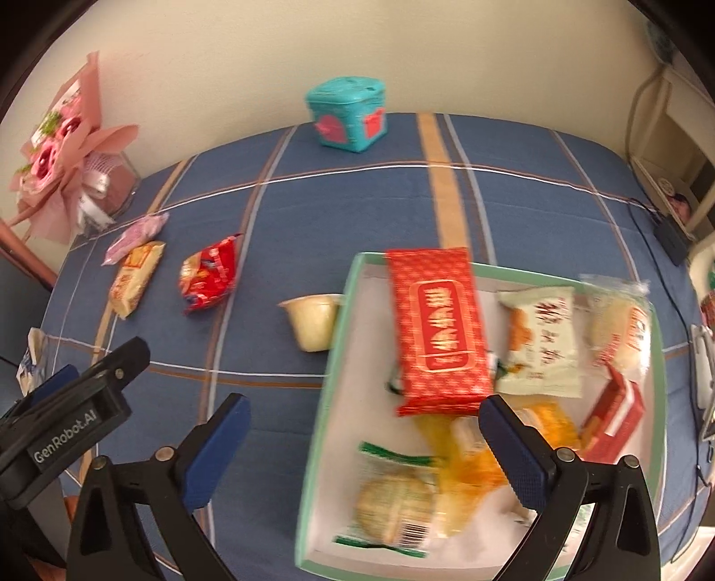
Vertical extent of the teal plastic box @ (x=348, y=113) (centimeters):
8
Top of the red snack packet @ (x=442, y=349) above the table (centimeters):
4
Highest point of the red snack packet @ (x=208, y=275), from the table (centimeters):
5
